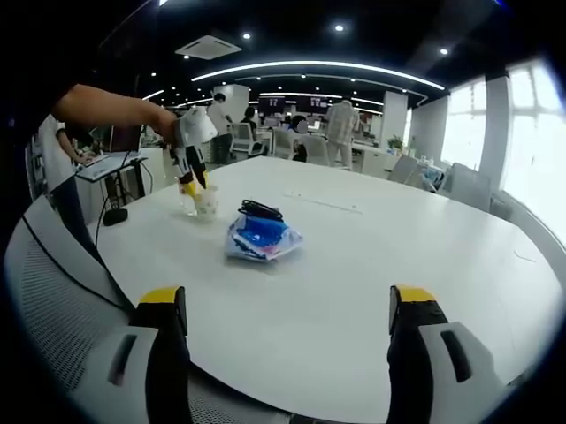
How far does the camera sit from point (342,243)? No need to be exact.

17 in

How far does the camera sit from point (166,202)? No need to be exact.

21 in

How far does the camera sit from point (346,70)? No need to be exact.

149 in

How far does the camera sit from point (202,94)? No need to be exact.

197 in

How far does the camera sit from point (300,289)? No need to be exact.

11 in

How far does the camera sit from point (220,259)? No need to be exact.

13 in

